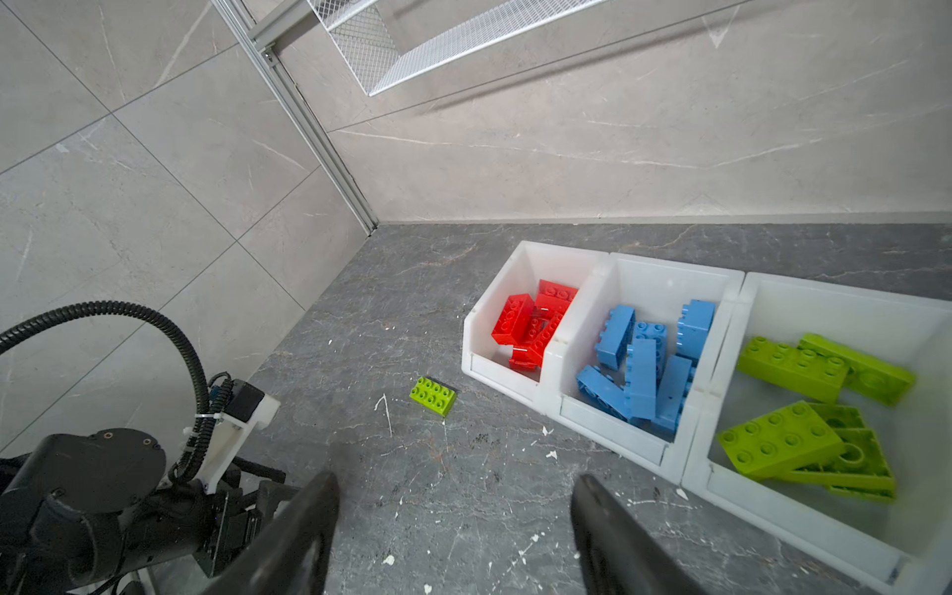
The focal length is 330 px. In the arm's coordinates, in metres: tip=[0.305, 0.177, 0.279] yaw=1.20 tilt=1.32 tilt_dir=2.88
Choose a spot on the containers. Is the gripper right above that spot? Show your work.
Containers: pixel (608, 427)
Spot straight below the gripper: below the picture
Offset right in the picture: about 0.062 m
Offset up in the picture: about 0.113 m
Picture right, in the arm's axes = (cos(yaw), sin(yaw)) = (cos(1.20), sin(1.20)) = (0.362, 0.932)
Picture up, in the arm's axes = (-sin(yaw), cos(yaw)) = (-0.932, 0.362)
Move = offset right * picture right + offset up * picture up = 0.062 * (0.362, 0.932) + 0.113 * (-0.932, 0.362) = (-0.083, 0.099) m
Target = tip + move = (0.305, 0.177) + (-0.083, 0.099) = (0.222, 0.276) m
Length of the move = sqrt((-0.083)^2 + 0.099^2) = 0.129 m
Lined up (within 0.02 m)? 0.129 >= 0.02, so no
